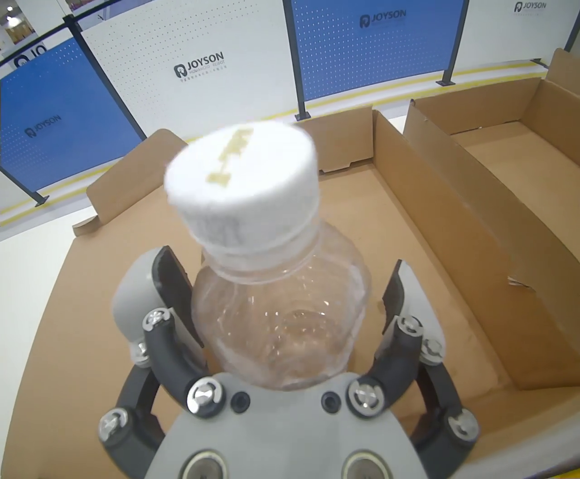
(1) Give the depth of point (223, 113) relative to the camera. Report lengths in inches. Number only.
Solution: 78.1
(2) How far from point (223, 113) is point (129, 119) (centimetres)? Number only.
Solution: 83.3
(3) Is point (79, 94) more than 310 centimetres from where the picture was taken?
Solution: nope
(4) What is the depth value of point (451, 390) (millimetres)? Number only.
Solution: 72
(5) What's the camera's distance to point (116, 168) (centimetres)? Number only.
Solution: 27.1
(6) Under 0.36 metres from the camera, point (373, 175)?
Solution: yep
